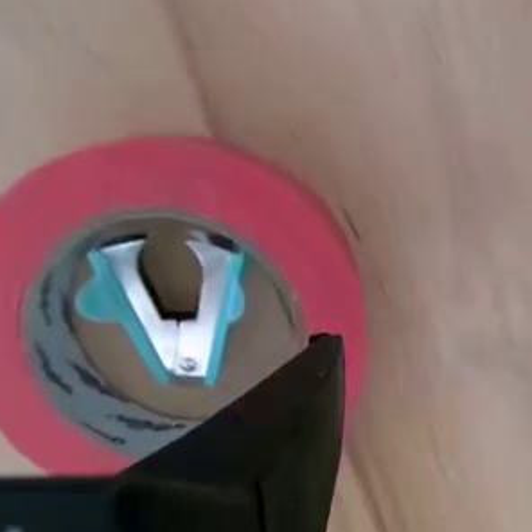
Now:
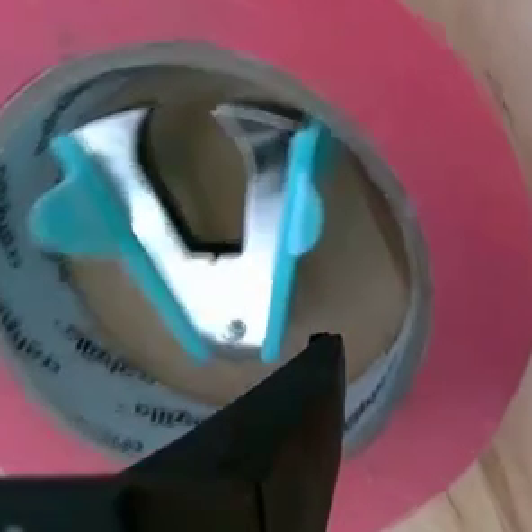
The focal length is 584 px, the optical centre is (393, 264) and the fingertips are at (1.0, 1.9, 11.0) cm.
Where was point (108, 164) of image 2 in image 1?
[120, 268]
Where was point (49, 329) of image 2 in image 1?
[65, 366]
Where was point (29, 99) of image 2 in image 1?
[78, 232]
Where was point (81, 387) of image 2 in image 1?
[84, 403]
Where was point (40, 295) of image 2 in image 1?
[59, 343]
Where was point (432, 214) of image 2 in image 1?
[308, 302]
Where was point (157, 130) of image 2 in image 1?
[146, 251]
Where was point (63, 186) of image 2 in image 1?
[93, 281]
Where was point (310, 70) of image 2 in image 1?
[244, 224]
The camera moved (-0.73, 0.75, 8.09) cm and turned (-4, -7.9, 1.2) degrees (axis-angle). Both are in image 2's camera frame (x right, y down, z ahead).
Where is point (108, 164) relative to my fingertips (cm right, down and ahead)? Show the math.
Match in image 1: (120, 268)
Lens distortion: small
Without the rotation = (120, 268) rotated by (4, 7.9, -1.2) degrees = (212, 233)
Shift in x = 212 - 108 = 104 px
Pixels from centre = 212 - 393 = -181 px
Depth = (focal length × move right - pixels from centre × move ahead) / shift = (584 × (-0.73) - (-181) × 8.09) / 104 = (-426.32 - (-1464.29)) / 104 = 1037.97 / 104 = 10.0 cm
Right of the camera = (x - centre x) × depth / focal length = (108 - 393) × 10.0 / 584 = -4.9 cm
Down from the camera = (y - centre y) × depth / focal length = (164 - 264) × 10.0 / 584 = -1.7 cm
Offset = (right, down, depth) - fingertips = (-4.9, -1.7, 10.0) - (1.0, 1.9, 11.0) = (-5.9, -3.6, -1.0) cm
Between the fingers? no
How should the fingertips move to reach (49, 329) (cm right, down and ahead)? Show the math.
Match in image 1: (65, 366)
Lens distortion: small
Without the rotation = (65, 366) rotated by (4, 7.9, -1.2) degrees = (168, 325)
Shift in x = 168 - 49 = 119 px
Pixels from centre = 168 - 393 = -225 px
Depth = (focal length × move right - pixels from centre × move ahead) / shift = (584 × (-0.73) - (-225) × 8.09) / 119 = (-426.32 - (-1820.25)) / 119 = 1393.93 / 119 = 11.7 cm
Right of the camera = (x - centre x) × depth / focal length = (49 - 393) × 11.7 / 584 = -6.9 cm
Down from the camera = (y - centre y) × depth / focal length = (329 - 264) × 11.7 / 584 = 1.3 cm
Offset = (right, down, depth) - fingertips = (-6.9, 1.3, 11.7) - (1.0, 1.9, 11.0) = (-7.9, -0.6, 0.7) cm
Between the fingers? no
